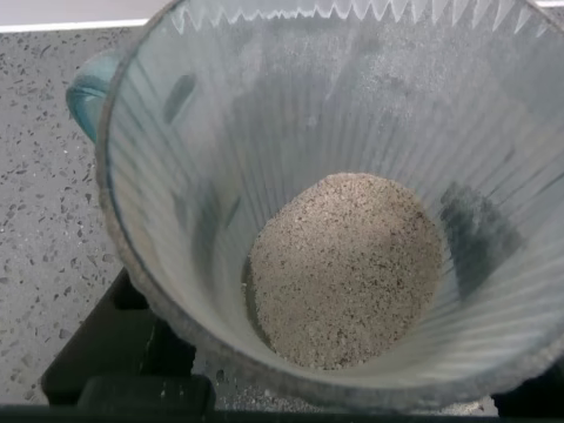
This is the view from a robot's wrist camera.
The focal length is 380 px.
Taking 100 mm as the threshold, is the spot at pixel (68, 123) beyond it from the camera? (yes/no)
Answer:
Yes.
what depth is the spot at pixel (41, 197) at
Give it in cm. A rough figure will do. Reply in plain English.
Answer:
The camera is separated from the spot at pixel (41, 197) by 17 cm.
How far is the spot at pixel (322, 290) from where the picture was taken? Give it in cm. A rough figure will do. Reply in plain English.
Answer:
From the lens, the spot at pixel (322, 290) is about 15 cm away.
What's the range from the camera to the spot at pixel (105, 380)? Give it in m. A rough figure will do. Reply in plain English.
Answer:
Looking through the camera, the spot at pixel (105, 380) is about 0.06 m away.
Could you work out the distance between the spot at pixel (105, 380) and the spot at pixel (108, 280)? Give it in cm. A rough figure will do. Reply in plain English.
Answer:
The 3D distance between the spot at pixel (105, 380) and the spot at pixel (108, 280) comes to 10 cm.
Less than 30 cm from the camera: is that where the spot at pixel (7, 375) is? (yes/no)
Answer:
Yes.
